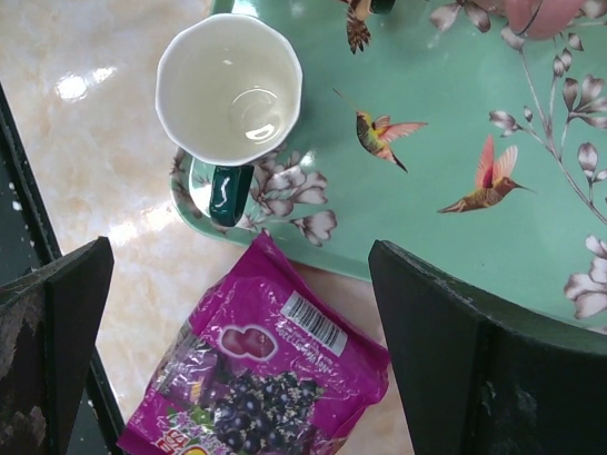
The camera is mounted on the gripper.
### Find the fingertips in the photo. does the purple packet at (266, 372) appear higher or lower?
The purple packet at (266, 372) is lower in the photo.

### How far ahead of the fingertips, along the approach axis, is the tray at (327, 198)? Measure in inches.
The tray at (327, 198) is 5.3 in ahead.

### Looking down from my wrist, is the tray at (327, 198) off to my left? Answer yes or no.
no

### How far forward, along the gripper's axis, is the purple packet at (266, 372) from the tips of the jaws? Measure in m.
I'd say 0.014 m.

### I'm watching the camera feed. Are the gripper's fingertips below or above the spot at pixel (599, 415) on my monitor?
The gripper's fingertips appear above the spot at pixel (599, 415) in the photo.

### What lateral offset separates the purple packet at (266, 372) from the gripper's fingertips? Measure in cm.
Maybe 1.3 cm right.

